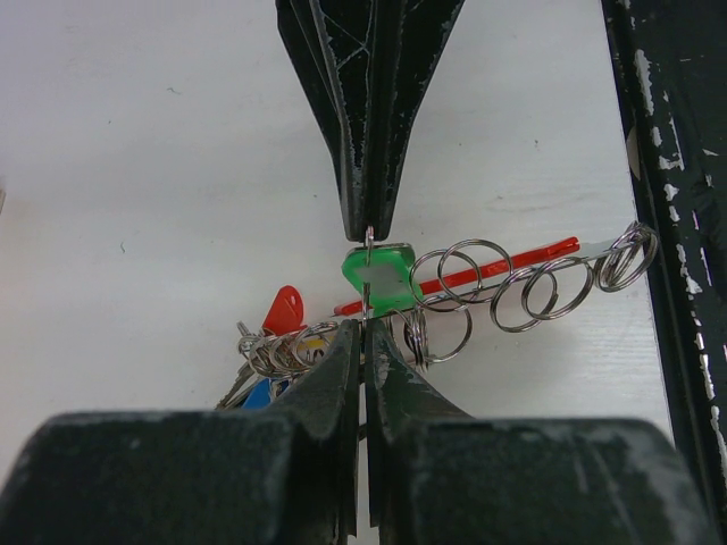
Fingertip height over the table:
0.072 m
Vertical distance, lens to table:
0.211 m
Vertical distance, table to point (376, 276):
0.082 m
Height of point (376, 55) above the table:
0.141 m
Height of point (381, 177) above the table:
0.113 m
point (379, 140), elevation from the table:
0.123 m
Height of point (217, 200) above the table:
0.000 m
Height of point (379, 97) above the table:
0.132 m
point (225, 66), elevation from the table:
0.000 m
